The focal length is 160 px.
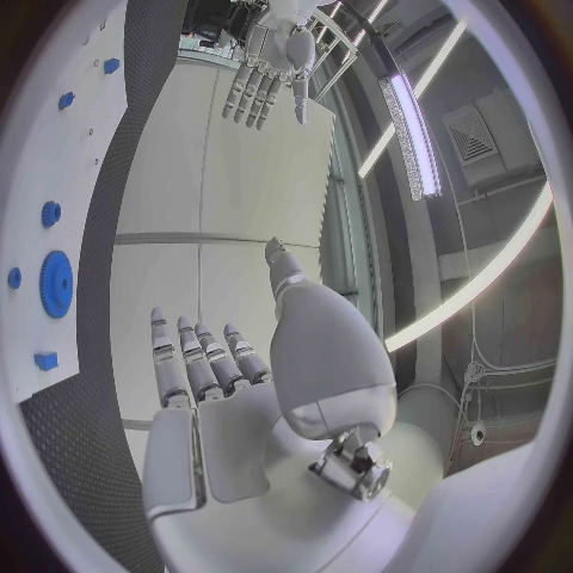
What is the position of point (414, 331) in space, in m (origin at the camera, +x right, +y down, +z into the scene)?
(1.254, 0.333, 1.195)

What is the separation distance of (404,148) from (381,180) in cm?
196.3

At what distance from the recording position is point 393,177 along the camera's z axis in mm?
1756

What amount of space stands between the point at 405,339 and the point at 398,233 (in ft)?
3.875

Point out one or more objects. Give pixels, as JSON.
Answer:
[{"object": "gear", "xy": [56, 285]}]

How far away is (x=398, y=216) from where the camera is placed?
1.776 meters

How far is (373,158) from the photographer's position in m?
1.223

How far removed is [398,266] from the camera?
71.50 inches

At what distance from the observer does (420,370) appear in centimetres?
157.2

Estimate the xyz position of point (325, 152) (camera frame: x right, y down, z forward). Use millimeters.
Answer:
(354, -865, 1102)

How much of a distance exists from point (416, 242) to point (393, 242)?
0.312 meters

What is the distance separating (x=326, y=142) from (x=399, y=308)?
1.814 m

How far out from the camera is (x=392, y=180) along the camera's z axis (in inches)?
69.74

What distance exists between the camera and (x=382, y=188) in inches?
73.69

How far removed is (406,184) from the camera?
1.606 metres
